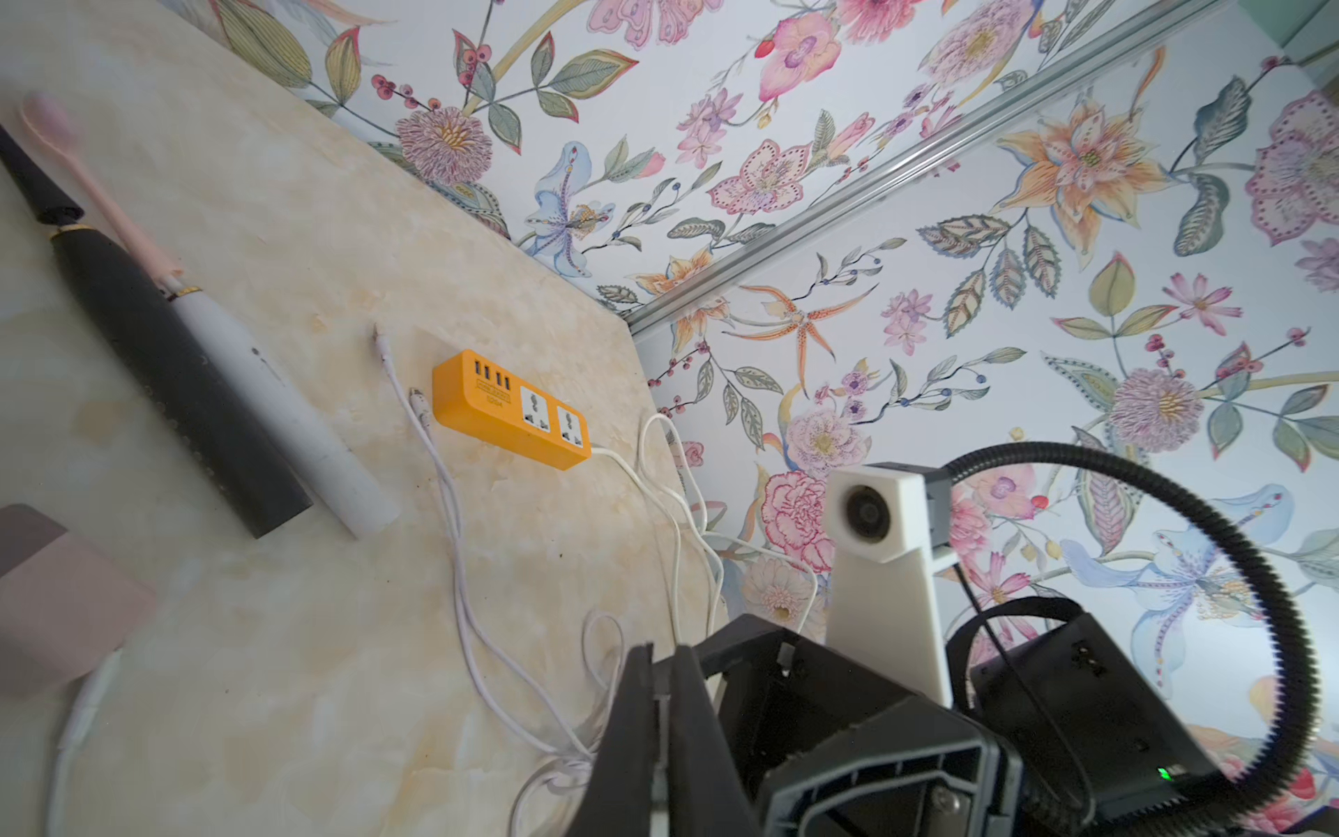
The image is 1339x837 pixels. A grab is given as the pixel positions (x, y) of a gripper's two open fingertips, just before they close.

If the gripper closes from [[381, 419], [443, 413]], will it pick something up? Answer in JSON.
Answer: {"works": false, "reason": "blocked"}

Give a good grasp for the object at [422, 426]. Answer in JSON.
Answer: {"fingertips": [[388, 455], [451, 446]]}

